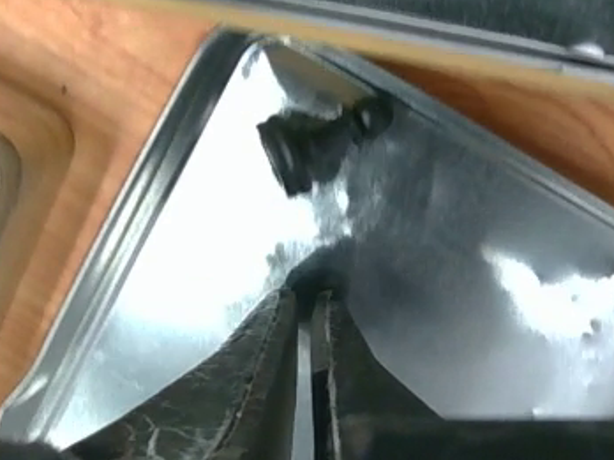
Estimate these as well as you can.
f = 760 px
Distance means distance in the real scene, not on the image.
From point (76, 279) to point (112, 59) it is 0.045 meters.
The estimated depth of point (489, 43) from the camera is 0.133 meters.
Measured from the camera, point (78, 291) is 0.155 meters away.
